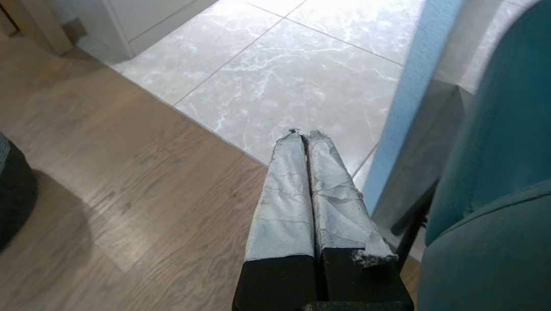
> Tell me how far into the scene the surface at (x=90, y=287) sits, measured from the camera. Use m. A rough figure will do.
I'd estimate 0.80 m.
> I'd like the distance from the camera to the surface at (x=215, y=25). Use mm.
Approximately 1379 mm.
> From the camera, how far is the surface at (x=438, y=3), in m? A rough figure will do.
I'd say 0.38 m.
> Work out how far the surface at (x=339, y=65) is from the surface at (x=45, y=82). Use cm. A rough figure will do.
approx 111 cm
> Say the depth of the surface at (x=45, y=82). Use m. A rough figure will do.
About 1.25 m from the camera.
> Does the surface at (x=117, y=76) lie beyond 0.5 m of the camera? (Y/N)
Y
